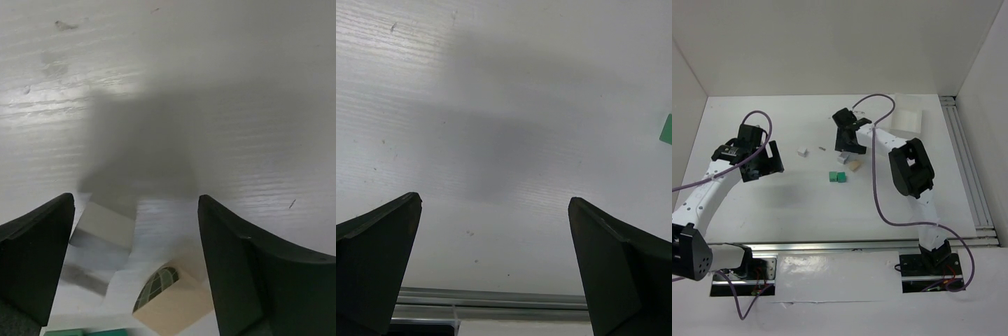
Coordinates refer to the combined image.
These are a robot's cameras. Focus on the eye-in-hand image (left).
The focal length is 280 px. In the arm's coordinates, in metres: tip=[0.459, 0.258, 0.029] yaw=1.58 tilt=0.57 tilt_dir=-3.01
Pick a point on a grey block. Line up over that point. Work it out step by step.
Grey block: at (103, 227)
Going straight down, the gripper lands at: (136, 195)
Error right in the image: about -0.017 m
Error up in the image: about -0.015 m
Image right, in the arm's axes = (cos(yaw), sin(yaw)) = (cos(1.58), sin(1.58)) = (-0.009, 1.000)
Image up, in the arm's axes = (-sin(yaw), cos(yaw)) = (-1.000, -0.009)
Move = error right * image right + error up * image up = -0.017 * (-0.009, 1.000) + (-0.015) * (-1.000, -0.009) = (0.015, -0.017) m
Goal = tip + move = (0.459, 0.258) + (0.015, -0.017) = (0.474, 0.241) m
Distance to move = sqrt(0.015^2 + (-0.017)^2) = 0.023 m
Lined up to begin with (within 0.02 m)? 0.023 >= 0.02, so no
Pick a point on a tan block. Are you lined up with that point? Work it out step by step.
Tan block: at (174, 301)
Going straight down, the gripper lands at: (136, 195)
Error right in the image: about 0.022 m
Error up in the image: about -0.056 m
Image right, in the arm's axes = (cos(yaw), sin(yaw)) = (cos(1.58), sin(1.58)) = (-0.009, 1.000)
Image up, in the arm's axes = (-sin(yaw), cos(yaw)) = (-1.000, -0.009)
Move = error right * image right + error up * image up = 0.022 * (-0.009, 1.000) + (-0.056) * (-1.000, -0.009) = (0.056, 0.023) m
Goal = tip + move = (0.459, 0.258) + (0.056, 0.023) = (0.515, 0.281) m
Distance to move = sqrt(0.056^2 + 0.023^2) = 0.061 m
Lined up (within 0.02 m)? 0.061 >= 0.02, so no
